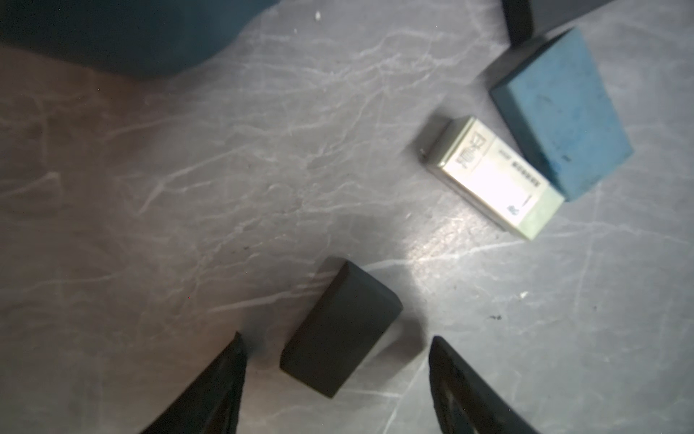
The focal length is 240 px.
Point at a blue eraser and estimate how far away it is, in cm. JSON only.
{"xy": [553, 101], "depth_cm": 7.4}
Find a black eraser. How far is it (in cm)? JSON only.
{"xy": [352, 314], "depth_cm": 8.7}
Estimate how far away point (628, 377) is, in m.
0.110
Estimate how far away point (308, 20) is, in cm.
7.5
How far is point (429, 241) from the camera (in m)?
0.092
